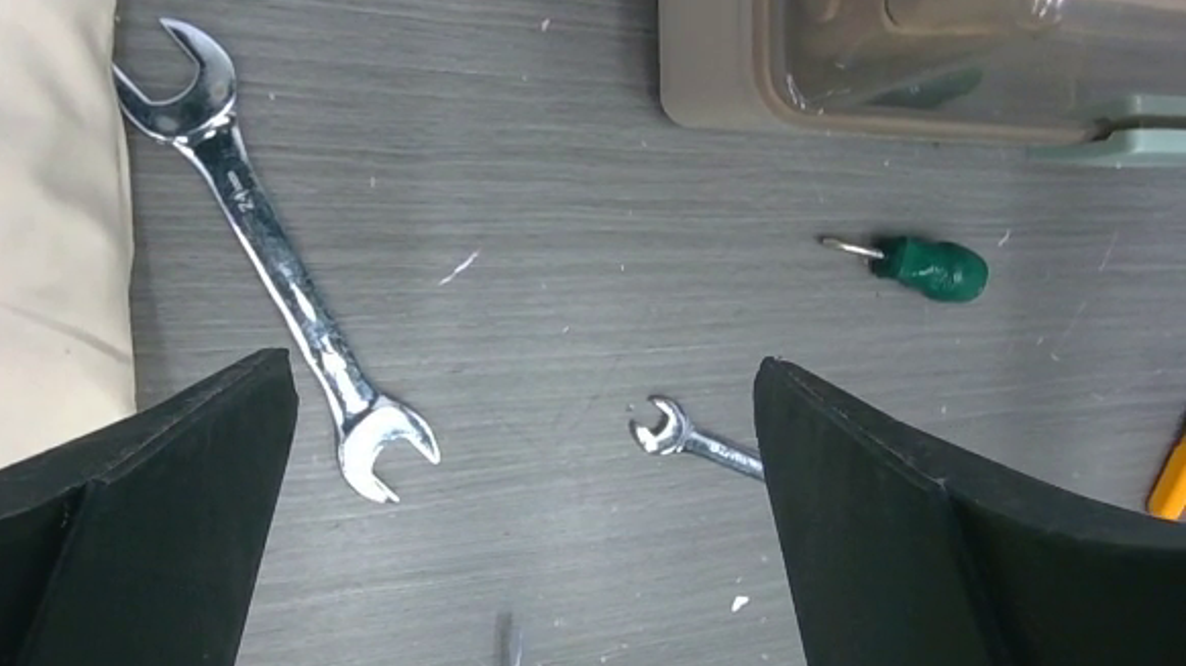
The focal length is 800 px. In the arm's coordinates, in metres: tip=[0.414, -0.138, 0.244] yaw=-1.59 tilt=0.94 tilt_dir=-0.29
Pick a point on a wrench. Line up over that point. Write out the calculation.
Wrench: pixel (192, 121)
Going straight down, the gripper lands at: (355, 320)
Gap right in the picture ≈ -0.069 m
Gap up in the picture ≈ 0.082 m
Picture right, in the arm's axes = (cos(yaw), sin(yaw)) = (cos(-1.59), sin(-1.59)) = (-0.019, -1.000)
Picture up, in the arm's axes = (-sin(yaw), cos(yaw)) = (1.000, -0.019)
Move = gap right · picture right + gap up · picture up = -0.069 · (-0.019, -1.000) + 0.082 · (1.000, -0.019) = (0.083, 0.067) m
Target = tip + move = (0.414, -0.138) + (0.083, 0.067) = (0.497, -0.071) m
Distance to move = √(0.083² + 0.067²) = 0.107 m
Lined up already (within 0.02 m)? 0.107 ≥ 0.02, so no
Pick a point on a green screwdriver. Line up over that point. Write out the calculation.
Green screwdriver: pixel (948, 273)
Going straight down, the gripper lands at: (355, 320)
Gap right in the picture ≈ 0.313 m
Gap up in the picture ≈ 0.024 m
Picture right, in the arm's axes = (cos(yaw), sin(yaw)) = (cos(-1.59), sin(-1.59)) = (-0.019, -1.000)
Picture up, in the arm's axes = (-sin(yaw), cos(yaw)) = (1.000, -0.019)
Move = gap right · picture right + gap up · picture up = 0.313 · (-0.019, -1.000) + 0.024 · (1.000, -0.019) = (0.018, -0.313) m
Target = tip + move = (0.414, -0.138) + (0.018, -0.313) = (0.432, -0.451) m
Distance to move = √(0.018² + (-0.313)²) = 0.314 m
Lined up already (within 0.02 m)? 0.314 ≥ 0.02, so no
